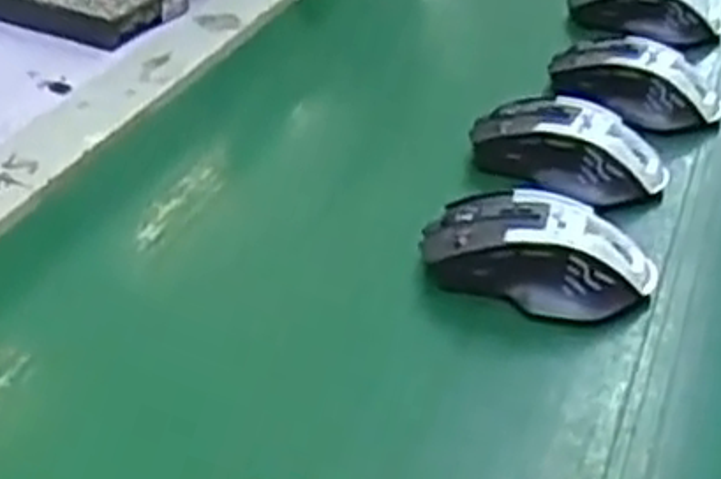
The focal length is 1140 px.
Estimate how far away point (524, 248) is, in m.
0.559
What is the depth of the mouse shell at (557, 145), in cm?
67.3
